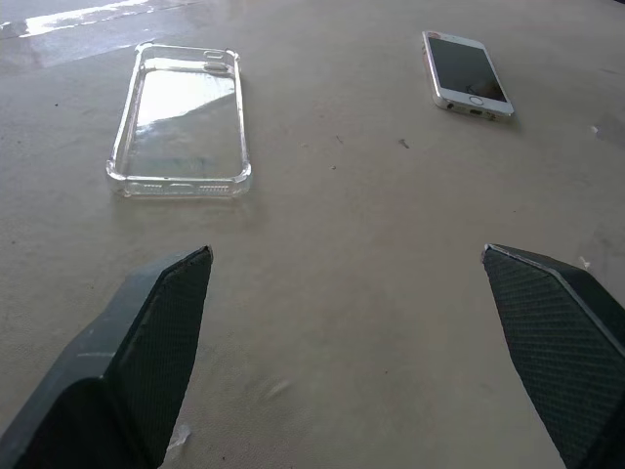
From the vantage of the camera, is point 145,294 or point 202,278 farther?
point 202,278

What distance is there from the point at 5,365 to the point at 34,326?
13 mm

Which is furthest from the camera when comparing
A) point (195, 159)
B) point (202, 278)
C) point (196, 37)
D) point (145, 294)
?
point (196, 37)

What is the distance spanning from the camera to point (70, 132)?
0.588 feet

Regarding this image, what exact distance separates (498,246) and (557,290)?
0.026m

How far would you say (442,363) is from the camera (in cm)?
13.7

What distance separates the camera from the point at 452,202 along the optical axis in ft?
0.639

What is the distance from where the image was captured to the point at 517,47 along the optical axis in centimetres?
34.2

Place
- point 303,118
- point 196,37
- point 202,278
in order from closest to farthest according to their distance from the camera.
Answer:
point 202,278 → point 303,118 → point 196,37

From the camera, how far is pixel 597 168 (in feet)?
0.784

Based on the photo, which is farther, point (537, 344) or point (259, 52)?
point (259, 52)

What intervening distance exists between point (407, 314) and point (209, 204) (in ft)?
0.306

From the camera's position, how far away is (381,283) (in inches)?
6.10

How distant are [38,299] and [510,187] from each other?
0.727 ft

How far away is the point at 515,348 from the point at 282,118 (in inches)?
6.70

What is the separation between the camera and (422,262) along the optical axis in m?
0.166

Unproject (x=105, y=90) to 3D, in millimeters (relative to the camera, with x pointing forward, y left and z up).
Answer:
(204, 111, 77)

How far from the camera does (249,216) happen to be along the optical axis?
0.166m

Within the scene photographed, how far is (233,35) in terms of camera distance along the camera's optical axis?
10.52 inches

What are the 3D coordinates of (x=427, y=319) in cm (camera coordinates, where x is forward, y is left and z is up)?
(14.8, -4.3, -3.2)

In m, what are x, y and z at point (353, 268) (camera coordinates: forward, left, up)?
(0.158, -0.016, -0.014)

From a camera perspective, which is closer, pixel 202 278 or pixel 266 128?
pixel 202 278

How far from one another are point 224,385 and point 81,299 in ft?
0.187
